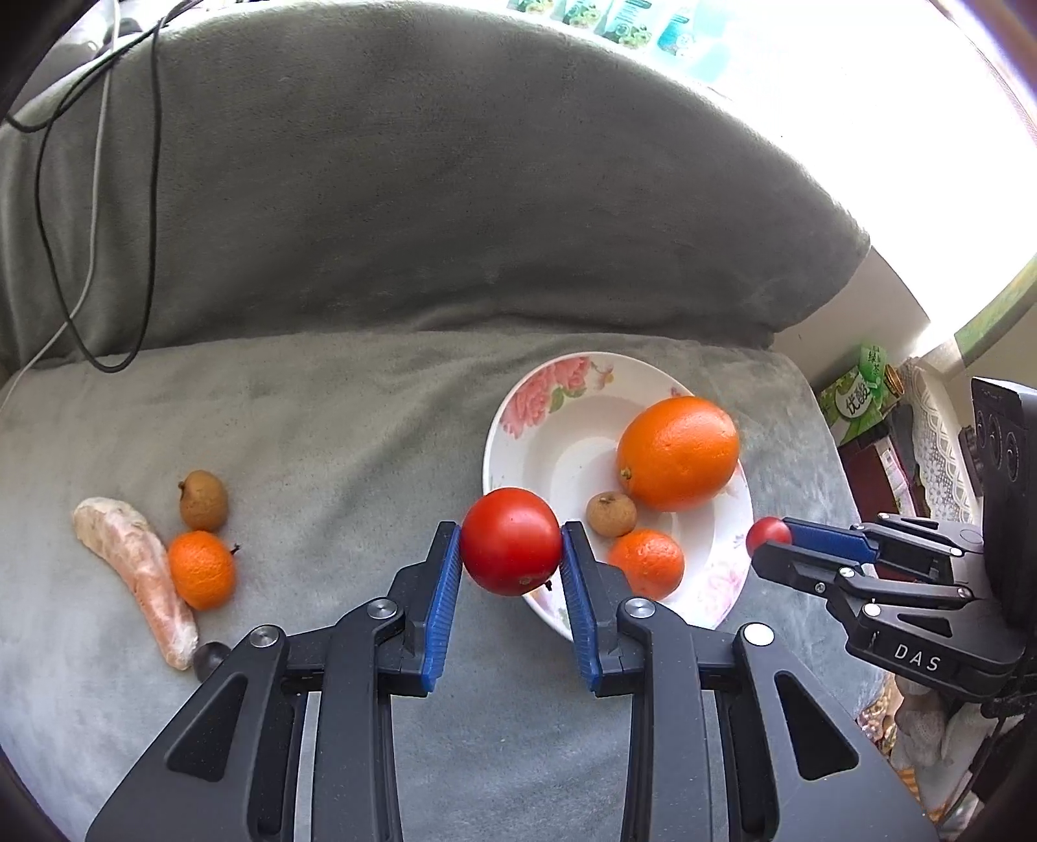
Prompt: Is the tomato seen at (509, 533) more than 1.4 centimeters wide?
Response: Yes

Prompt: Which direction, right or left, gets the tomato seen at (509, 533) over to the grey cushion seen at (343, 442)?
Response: Left

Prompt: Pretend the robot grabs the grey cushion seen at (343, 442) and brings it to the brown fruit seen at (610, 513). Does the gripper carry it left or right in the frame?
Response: Right

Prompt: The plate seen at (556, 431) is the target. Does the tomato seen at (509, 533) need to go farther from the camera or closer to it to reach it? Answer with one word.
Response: Farther

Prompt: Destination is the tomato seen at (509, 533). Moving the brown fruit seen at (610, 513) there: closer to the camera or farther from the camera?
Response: Closer

